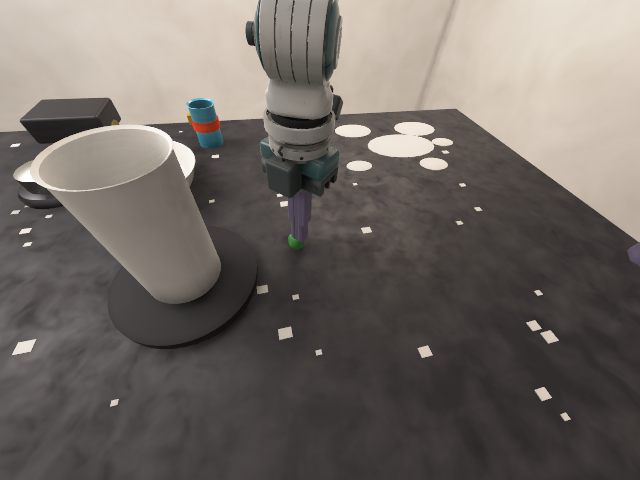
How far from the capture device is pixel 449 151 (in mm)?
629

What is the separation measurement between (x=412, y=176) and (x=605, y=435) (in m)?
0.461

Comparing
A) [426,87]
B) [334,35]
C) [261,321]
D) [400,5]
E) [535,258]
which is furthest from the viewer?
[426,87]

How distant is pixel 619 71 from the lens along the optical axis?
1.104 meters

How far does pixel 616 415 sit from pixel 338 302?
1.080 ft

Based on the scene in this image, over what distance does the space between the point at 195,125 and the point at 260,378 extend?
51.7cm

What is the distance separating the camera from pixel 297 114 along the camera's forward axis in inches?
8.59

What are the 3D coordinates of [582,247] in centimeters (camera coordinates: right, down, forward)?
(46.4, 1.3, 43.9)

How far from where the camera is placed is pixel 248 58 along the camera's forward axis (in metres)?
1.815

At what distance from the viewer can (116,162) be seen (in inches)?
9.75

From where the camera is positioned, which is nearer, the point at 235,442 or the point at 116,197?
the point at 116,197

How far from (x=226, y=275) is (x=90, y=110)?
0.485 m

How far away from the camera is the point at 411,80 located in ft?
7.297

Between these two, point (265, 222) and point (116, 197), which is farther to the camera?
point (265, 222)

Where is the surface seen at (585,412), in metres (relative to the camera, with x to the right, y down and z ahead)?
(0.295, 0.191, 0.276)

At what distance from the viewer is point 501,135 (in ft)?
5.484

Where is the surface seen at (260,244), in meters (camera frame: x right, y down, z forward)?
(-0.096, 0.007, 0.401)

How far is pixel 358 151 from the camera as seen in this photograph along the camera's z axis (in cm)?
60.4

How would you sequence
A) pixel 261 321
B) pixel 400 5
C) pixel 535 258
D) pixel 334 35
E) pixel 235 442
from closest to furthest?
pixel 334 35 < pixel 235 442 < pixel 261 321 < pixel 535 258 < pixel 400 5

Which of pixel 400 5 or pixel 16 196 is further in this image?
pixel 400 5

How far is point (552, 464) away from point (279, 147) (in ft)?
1.345

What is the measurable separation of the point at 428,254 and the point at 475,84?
2043mm

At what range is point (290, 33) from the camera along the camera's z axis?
0.568 ft
